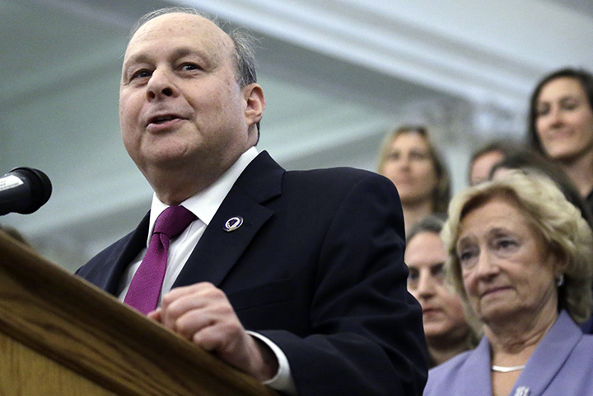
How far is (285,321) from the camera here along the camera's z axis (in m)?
3.69

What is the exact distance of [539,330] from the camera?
248 inches

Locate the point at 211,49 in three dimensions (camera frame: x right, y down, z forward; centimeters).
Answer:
(-17, -29, 447)

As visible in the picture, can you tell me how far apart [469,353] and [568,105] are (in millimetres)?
3024

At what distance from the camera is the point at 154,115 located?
425cm

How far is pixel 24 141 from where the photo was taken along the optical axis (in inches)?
868

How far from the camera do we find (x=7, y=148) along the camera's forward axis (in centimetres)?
2204

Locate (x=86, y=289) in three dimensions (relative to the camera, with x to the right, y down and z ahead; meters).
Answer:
(-0.25, 0.11, 2.79)

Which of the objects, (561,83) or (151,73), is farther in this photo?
(561,83)

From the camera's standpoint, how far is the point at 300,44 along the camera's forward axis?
1467cm

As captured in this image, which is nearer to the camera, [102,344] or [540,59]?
[102,344]

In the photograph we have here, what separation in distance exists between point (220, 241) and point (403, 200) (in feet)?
17.4

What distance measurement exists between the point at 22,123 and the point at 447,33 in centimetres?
710

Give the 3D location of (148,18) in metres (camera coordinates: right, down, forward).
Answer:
(-0.31, -0.38, 4.86)

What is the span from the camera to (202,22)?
4.56m

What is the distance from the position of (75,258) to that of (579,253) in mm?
17351

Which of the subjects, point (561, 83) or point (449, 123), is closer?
point (561, 83)

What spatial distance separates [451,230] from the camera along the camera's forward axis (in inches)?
264

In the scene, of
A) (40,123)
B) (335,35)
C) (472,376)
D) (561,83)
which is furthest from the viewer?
(40,123)

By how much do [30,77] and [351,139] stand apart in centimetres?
299

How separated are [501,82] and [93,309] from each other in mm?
13736

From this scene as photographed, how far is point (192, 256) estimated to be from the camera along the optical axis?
12.6 feet

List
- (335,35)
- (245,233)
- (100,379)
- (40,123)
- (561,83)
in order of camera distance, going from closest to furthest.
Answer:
(100,379) → (245,233) → (561,83) → (335,35) → (40,123)
